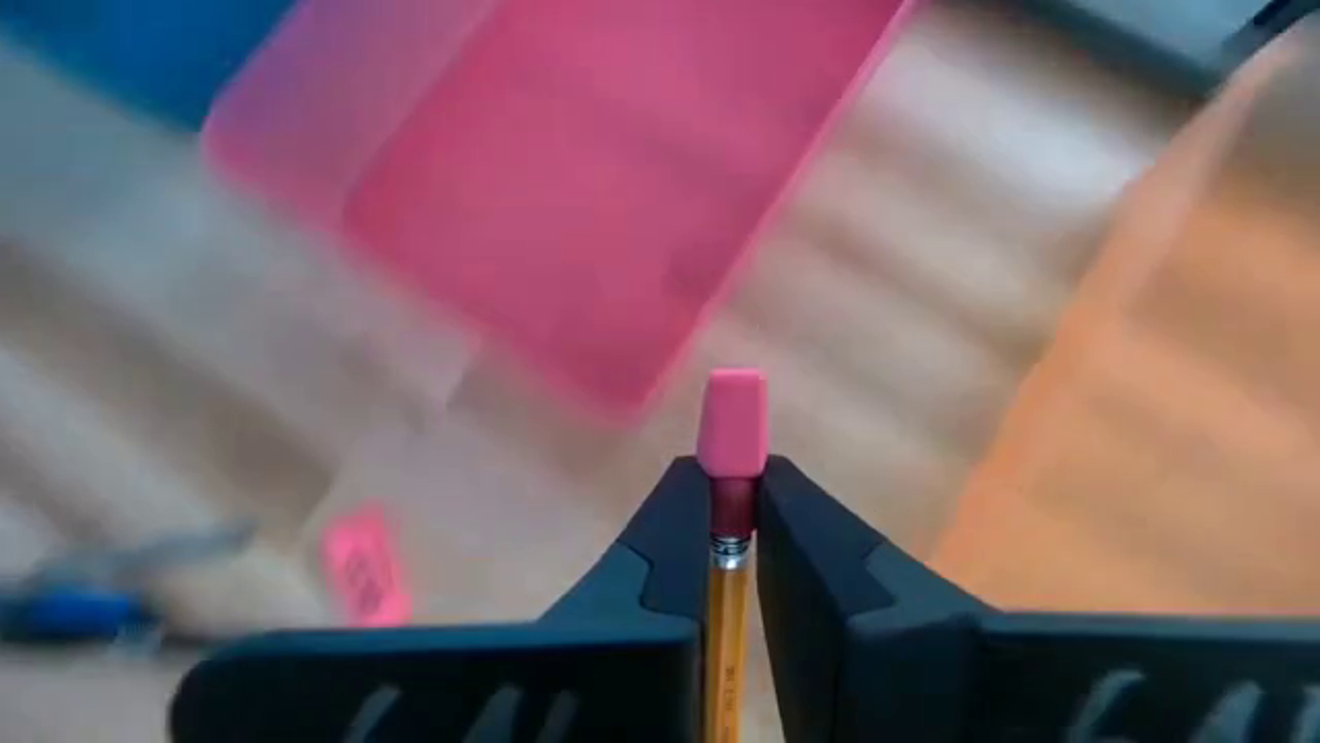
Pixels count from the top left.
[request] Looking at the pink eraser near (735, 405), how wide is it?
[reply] roughly 10 mm
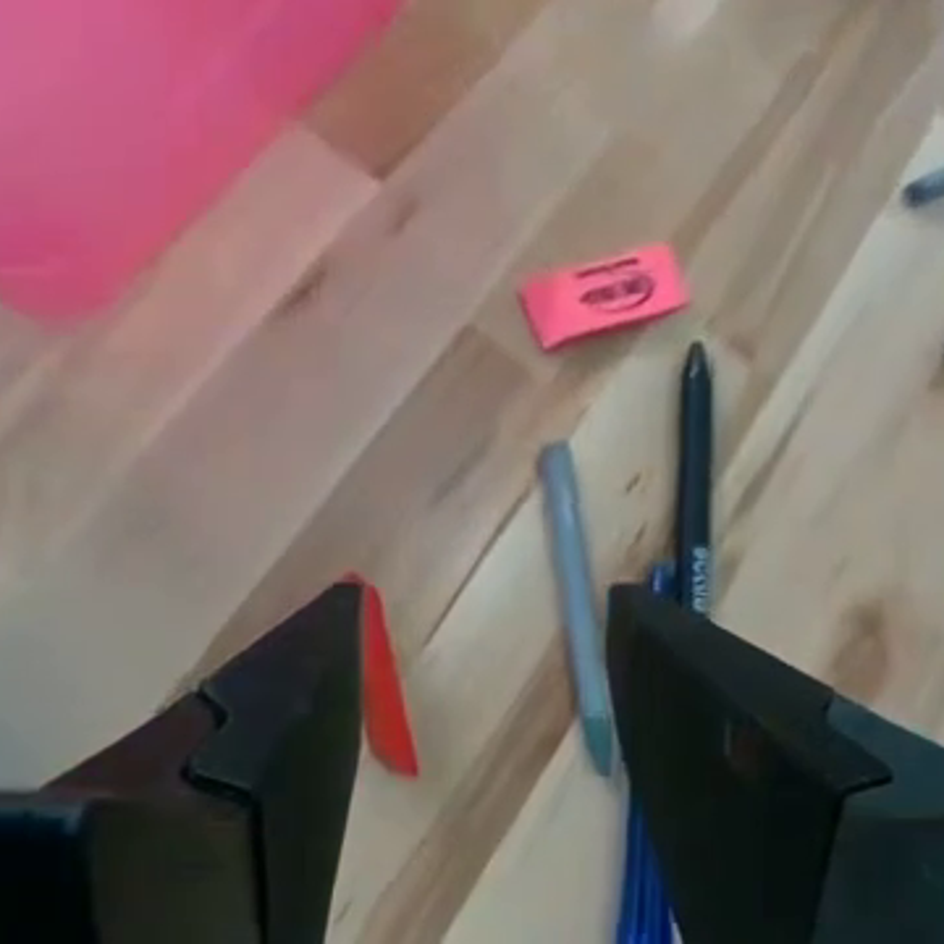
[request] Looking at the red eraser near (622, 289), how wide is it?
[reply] roughly 21 mm
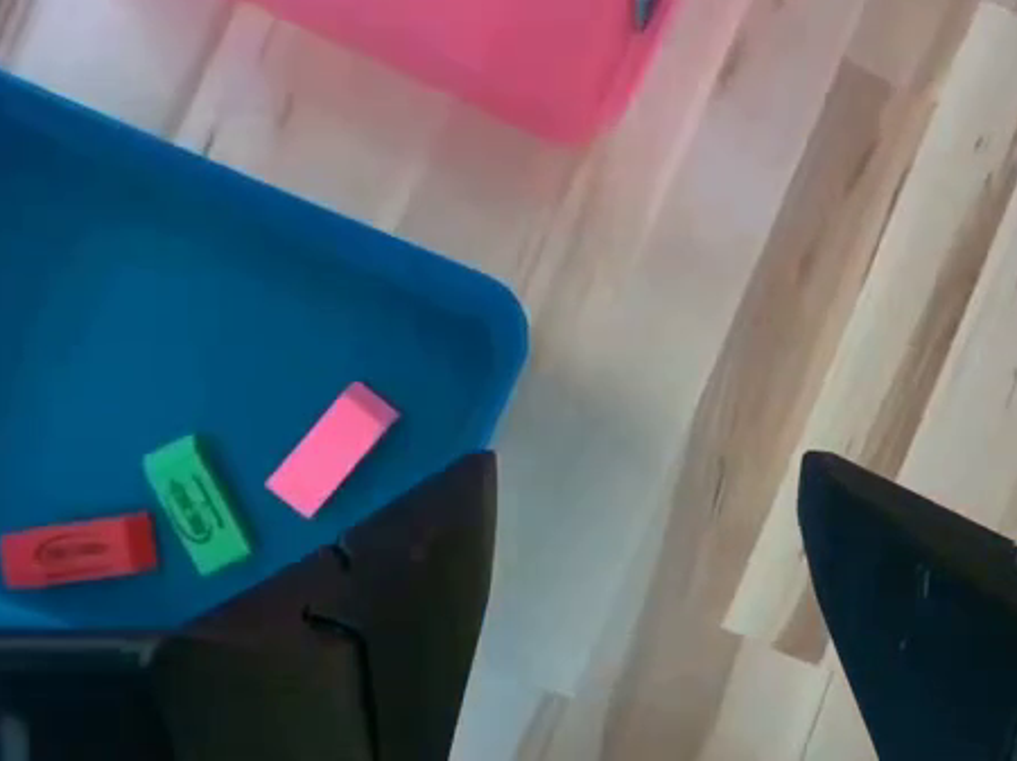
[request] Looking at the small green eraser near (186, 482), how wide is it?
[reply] roughly 21 mm
